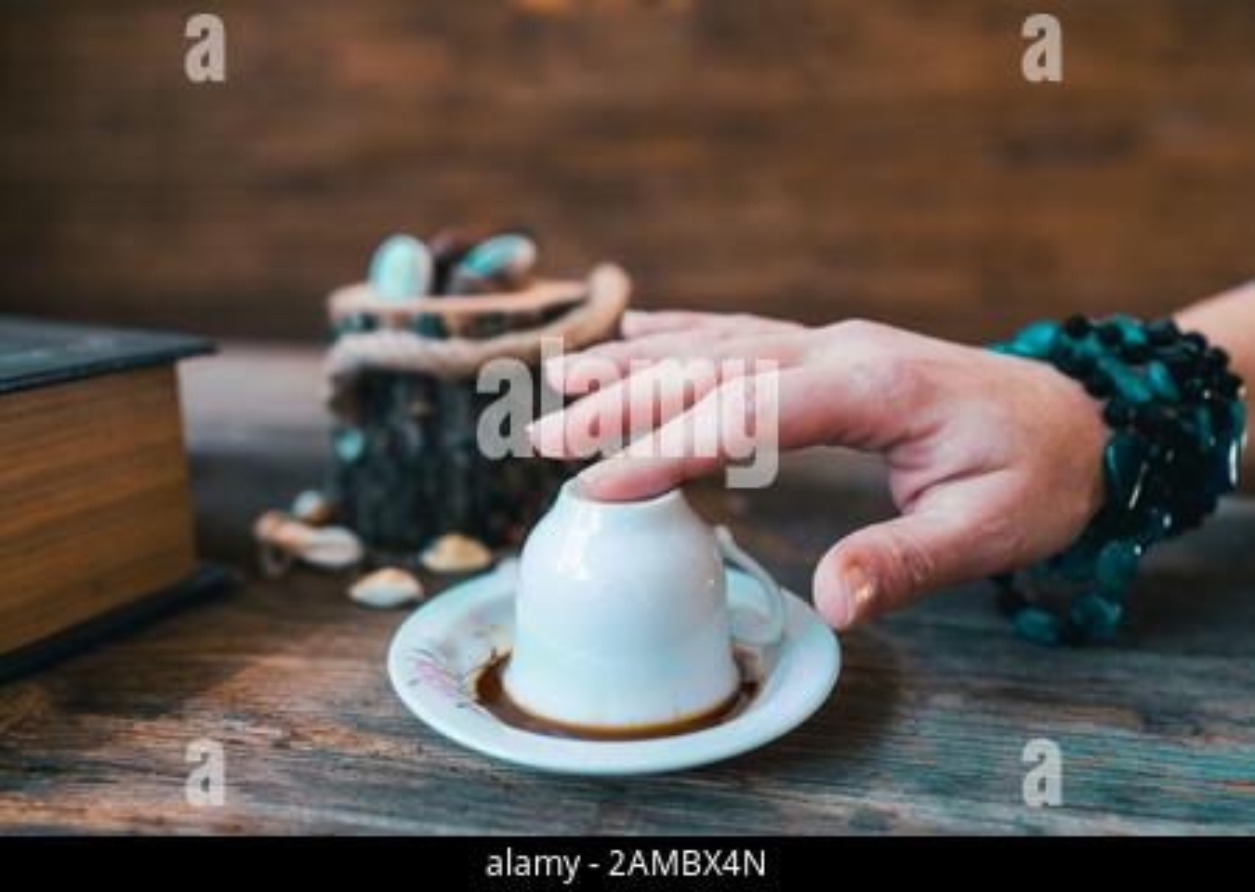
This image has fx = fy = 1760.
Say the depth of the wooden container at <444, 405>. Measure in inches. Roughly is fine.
24 inches
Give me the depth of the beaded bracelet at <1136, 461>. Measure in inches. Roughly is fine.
20 inches
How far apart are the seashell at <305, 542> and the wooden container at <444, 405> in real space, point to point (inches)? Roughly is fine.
3 inches
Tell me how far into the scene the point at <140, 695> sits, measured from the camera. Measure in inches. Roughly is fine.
19 inches
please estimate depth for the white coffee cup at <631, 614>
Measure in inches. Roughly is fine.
18 inches
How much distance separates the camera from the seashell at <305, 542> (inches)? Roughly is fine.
23 inches
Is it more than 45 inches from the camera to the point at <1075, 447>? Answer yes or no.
No
